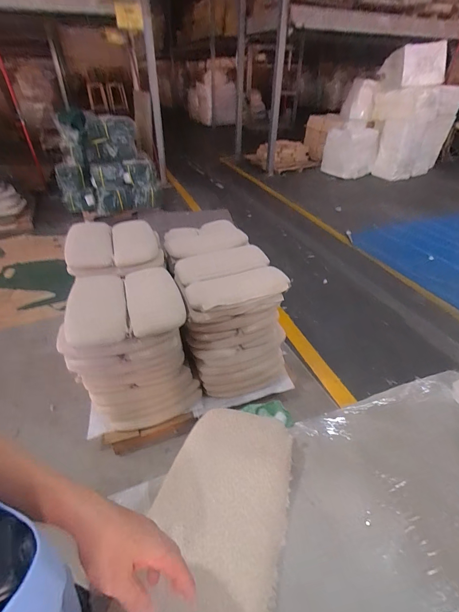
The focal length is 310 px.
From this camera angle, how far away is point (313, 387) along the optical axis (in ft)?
5.818

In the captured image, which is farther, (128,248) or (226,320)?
(128,248)

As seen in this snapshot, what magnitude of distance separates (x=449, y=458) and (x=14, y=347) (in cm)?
225.3

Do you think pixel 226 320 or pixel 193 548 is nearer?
pixel 193 548

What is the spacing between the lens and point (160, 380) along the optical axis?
1359 mm

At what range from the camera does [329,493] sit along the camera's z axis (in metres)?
0.624

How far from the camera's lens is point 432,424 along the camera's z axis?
2.370 ft

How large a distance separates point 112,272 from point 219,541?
1187mm

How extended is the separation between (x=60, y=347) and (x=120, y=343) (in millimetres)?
197

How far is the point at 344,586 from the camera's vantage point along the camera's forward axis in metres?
0.521

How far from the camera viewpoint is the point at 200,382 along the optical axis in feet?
4.972

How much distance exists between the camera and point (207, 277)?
56.85 inches

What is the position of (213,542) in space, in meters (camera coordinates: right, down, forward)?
(-0.025, 0.382, 0.501)

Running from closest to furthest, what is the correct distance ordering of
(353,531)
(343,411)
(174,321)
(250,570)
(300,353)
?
(250,570)
(353,531)
(343,411)
(174,321)
(300,353)

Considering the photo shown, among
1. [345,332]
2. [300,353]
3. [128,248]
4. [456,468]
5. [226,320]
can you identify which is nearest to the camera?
[456,468]

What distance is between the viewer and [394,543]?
1.836 ft

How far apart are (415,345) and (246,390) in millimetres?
1268

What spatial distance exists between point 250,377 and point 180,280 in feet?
1.937

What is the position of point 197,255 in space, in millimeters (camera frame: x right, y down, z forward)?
(-158, -251, 1545)

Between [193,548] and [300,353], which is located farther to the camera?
[300,353]

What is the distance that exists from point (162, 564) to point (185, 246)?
158.4cm

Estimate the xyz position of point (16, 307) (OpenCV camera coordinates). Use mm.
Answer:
(-1540, 8, 2246)

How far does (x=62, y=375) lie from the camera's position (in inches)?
67.98
